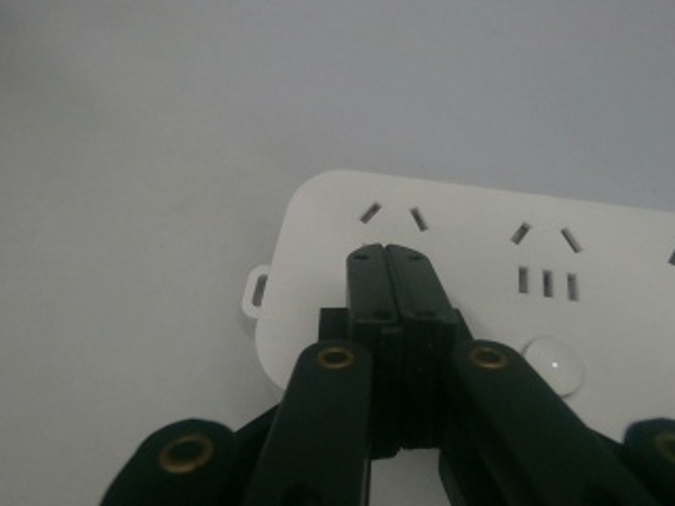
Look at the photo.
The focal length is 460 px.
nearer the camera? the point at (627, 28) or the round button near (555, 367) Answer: The round button near (555, 367).
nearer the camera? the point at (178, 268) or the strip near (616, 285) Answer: The strip near (616, 285).
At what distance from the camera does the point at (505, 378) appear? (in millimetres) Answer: 62 millimetres.
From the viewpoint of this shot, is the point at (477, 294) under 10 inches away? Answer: Yes.
